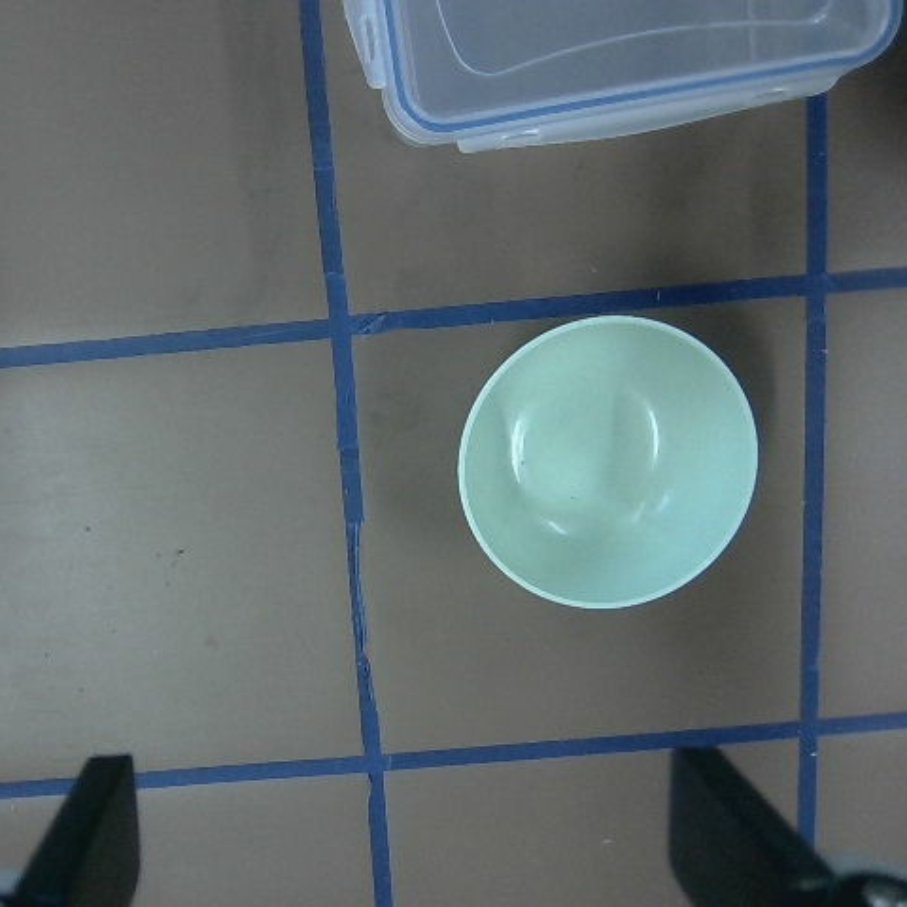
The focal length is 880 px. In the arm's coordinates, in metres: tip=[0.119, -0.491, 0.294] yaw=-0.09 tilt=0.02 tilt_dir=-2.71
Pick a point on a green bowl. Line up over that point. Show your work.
Green bowl: pixel (607, 460)
Spot straight below the gripper: (365, 495)
Gap right in the picture ≈ 0.124 m
Gap up in the picture ≈ 0.017 m
Picture right, in the arm's axes = (cos(yaw), sin(yaw)) = (cos(-0.09), sin(-0.09)) = (0.996, -0.090)
Picture up, in the arm's axes = (-sin(yaw), cos(yaw)) = (0.090, 0.996)
Move = gap right × picture right + gap up × picture up = 0.124 × (0.996, -0.090) + 0.017 × (0.090, 0.996) = (0.125, 0.006) m
New position = tip + move = (0.119, -0.491) + (0.125, 0.006) = (0.244, -0.485) m
Distance to move = √(0.125² + 0.006²) = 0.125 m
Lined up already (within 0.02 m)? 0.125 ≥ 0.02, so no
